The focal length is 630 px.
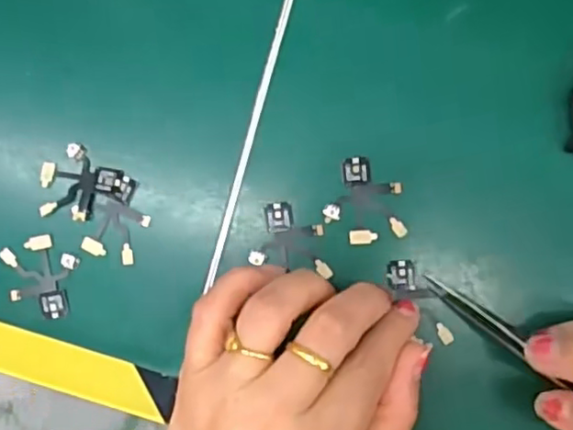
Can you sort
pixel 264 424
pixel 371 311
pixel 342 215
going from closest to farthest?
pixel 264 424 < pixel 371 311 < pixel 342 215

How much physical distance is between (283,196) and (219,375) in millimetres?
81

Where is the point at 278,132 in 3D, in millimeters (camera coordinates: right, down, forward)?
(-3, -34, 265)

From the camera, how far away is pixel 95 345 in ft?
0.865

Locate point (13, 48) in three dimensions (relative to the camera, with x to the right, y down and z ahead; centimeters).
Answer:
(-24.3, -14.8, 55.0)

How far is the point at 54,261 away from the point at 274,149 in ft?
0.347

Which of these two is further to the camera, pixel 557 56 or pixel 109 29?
pixel 109 29

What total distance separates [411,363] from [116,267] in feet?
0.414

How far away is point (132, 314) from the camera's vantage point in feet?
0.870

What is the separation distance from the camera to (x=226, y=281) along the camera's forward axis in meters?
0.233

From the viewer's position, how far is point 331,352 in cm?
21.7

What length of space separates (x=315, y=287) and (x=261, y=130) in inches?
2.89

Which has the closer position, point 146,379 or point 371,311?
point 371,311

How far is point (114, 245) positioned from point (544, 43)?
0.653ft

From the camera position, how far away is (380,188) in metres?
0.264

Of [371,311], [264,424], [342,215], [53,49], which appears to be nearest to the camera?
[264,424]

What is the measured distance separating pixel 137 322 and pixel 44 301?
0.040 m

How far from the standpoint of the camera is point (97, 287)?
0.870 ft

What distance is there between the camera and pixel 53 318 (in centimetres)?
26.4

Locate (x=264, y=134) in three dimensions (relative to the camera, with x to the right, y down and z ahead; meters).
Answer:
(-0.009, -0.034, 0.266)

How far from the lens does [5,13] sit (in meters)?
0.536

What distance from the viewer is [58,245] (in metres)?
0.267
